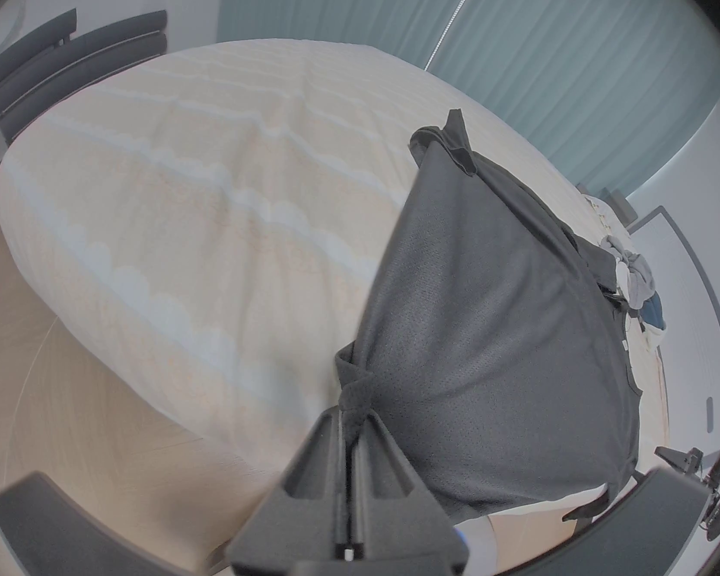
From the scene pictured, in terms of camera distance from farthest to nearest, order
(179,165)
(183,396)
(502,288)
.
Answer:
(502,288), (179,165), (183,396)

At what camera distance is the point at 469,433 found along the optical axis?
0.10 m

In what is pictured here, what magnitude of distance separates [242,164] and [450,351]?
0.17 metres

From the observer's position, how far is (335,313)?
100 mm

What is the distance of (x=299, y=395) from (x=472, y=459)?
0.314 ft

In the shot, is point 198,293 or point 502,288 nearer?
point 198,293

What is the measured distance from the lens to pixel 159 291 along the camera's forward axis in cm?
7.5

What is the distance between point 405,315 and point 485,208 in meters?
0.17

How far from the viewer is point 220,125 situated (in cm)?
13.4

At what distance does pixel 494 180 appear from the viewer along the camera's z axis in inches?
9.78

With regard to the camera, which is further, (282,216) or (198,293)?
(282,216)

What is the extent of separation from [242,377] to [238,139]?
15.8 centimetres

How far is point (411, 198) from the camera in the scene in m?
0.16

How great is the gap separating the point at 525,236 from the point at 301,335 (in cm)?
26.1

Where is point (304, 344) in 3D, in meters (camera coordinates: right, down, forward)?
(-0.023, 0.023, 0.089)

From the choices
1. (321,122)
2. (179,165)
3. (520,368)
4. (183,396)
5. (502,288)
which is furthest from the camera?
(321,122)

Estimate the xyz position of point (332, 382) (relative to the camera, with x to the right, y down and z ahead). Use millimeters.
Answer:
(-11, 38, 86)

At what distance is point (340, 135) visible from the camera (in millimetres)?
179

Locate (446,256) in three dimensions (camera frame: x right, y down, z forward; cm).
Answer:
(5.7, -2.1, 14.3)

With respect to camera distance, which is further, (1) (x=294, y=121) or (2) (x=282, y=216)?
(1) (x=294, y=121)

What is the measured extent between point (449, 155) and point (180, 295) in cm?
27.2

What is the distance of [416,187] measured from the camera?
16.9cm

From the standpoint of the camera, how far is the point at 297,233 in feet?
0.37
